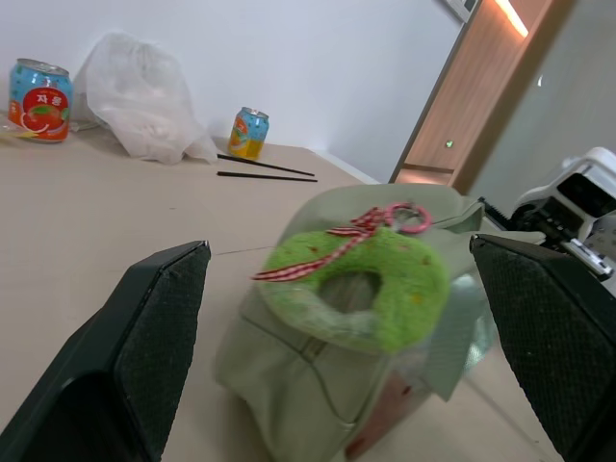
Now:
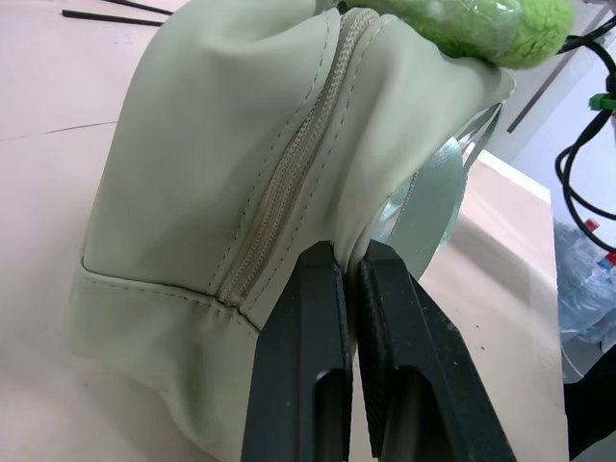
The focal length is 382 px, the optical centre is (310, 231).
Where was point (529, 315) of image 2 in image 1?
hidden
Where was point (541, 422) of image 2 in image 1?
out of view
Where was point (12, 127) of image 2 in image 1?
hidden
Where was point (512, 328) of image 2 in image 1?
hidden
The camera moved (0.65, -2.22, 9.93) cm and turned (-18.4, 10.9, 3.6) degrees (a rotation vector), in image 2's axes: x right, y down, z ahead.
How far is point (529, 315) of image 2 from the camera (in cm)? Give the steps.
Match in image 1: hidden, so can't triangulate
Estimated depth ≈ 32.7 cm
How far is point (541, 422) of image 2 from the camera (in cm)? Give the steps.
Match in image 1: out of view, so can't triangulate
Estimated depth ≈ 23.5 cm
